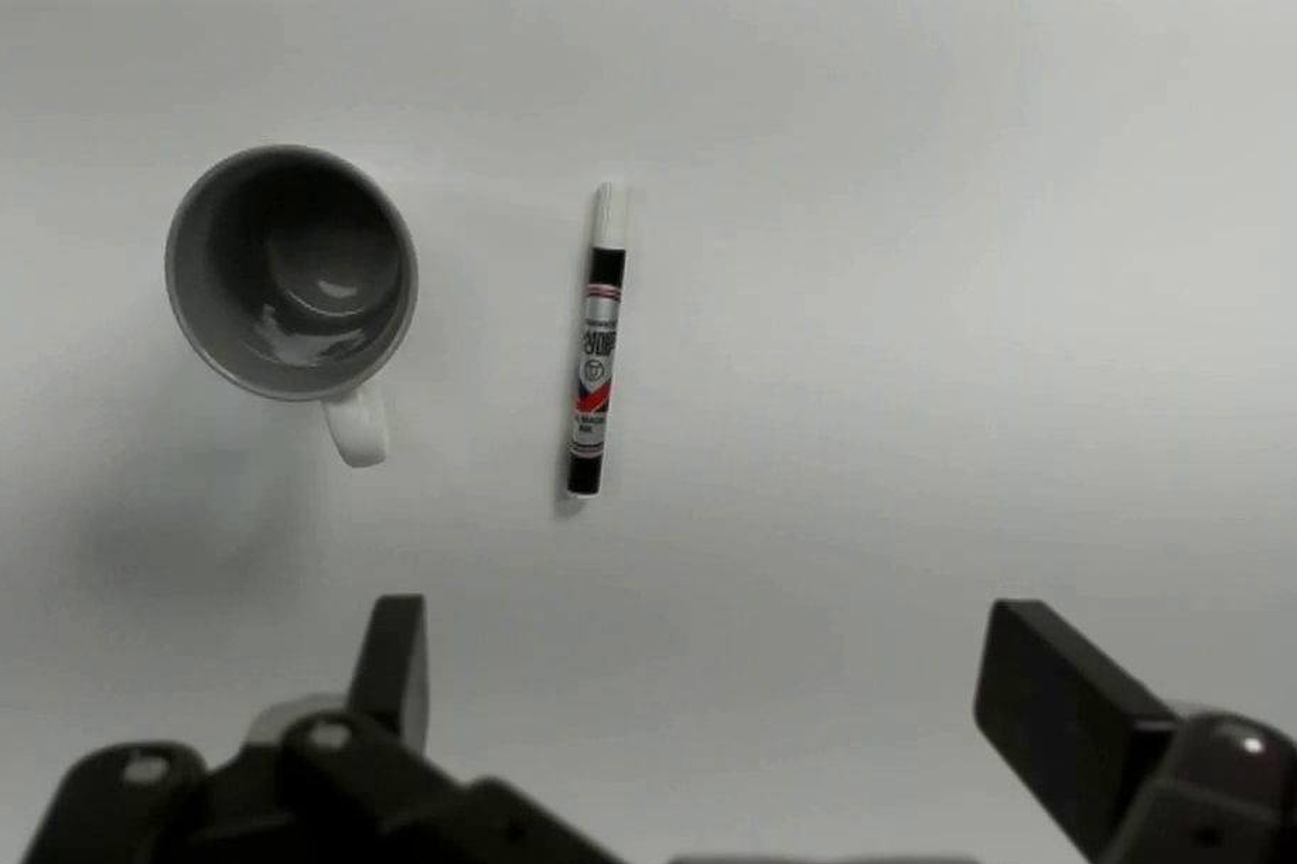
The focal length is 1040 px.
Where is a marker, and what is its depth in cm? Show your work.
Position in the image: (614, 195)
Edges: (581, 496), (615, 182)
Size in the image = √((615 - 581)² + (496 - 182)²) = 316 px
Physical size ≈ 14.3 cm
Distance from the camera = focal length · physical size / size in the image = 1040 · 14.3 / 316 = 47.1 cm
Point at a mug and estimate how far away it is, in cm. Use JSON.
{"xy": [287, 245], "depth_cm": 46.1}
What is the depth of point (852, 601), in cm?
53.5
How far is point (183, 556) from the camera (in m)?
0.511
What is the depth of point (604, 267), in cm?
46.5
